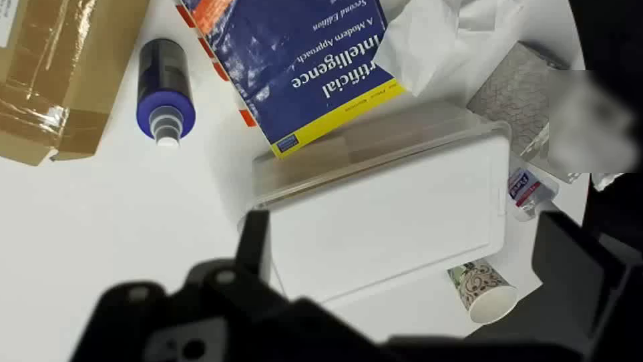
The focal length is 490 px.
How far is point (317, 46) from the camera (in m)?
0.538
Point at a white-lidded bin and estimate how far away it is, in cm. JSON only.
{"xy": [383, 198], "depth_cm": 57.4}
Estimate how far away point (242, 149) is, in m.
0.638
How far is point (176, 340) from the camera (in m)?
0.111
